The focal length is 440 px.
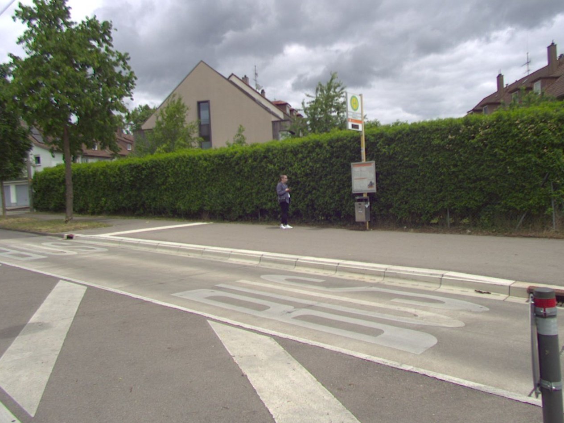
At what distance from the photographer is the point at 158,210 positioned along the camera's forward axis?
21626mm

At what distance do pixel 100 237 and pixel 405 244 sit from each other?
9.71 m

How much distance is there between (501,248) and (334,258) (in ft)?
11.2

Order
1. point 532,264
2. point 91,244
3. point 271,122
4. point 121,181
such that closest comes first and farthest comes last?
point 532,264
point 91,244
point 121,181
point 271,122

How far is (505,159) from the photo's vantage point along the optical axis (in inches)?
416

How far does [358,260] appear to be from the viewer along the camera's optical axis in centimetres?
841

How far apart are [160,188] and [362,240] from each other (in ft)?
42.1

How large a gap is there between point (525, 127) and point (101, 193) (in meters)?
21.7

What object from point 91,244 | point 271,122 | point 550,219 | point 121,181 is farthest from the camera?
point 271,122

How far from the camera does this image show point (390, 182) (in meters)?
12.8

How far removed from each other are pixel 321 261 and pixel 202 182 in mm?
11278

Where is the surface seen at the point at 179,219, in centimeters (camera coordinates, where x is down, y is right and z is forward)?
(35, -463, 2039)

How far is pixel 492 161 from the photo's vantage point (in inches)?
425

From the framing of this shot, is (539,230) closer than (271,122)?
Yes

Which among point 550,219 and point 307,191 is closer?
point 550,219

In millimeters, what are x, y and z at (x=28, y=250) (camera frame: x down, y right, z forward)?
(1045, -7107, 12918)

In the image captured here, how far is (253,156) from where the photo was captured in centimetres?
1655

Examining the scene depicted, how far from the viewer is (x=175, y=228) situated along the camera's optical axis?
1644cm

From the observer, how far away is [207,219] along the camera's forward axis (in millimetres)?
19002

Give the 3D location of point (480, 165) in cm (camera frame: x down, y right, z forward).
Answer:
(-115, 507, 1105)

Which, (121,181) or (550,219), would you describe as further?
(121,181)

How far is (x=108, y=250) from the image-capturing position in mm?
12552

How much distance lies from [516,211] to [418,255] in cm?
375
